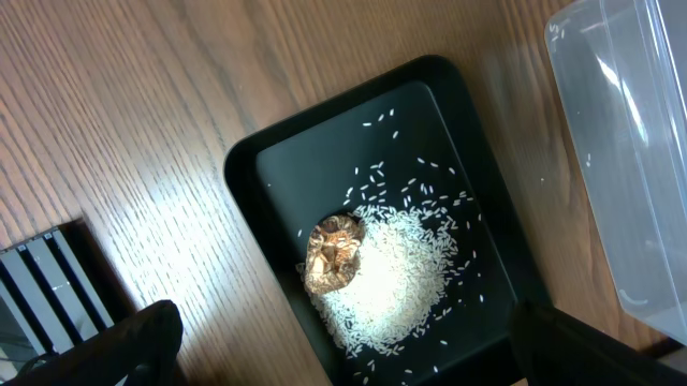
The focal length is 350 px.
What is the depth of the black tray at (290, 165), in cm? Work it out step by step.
Actual size ≈ 19.4 cm
Edge pixels: (290, 301), (509, 199)
Apparent size = √((509 - 290)² + (301 - 199)²) = 242 px
Distance = focal length · actual size / apparent size = 350 · 19.4 / 242 = 28.1 cm
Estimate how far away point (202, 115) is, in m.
0.275
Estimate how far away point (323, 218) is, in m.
0.292
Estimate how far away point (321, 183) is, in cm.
28.9
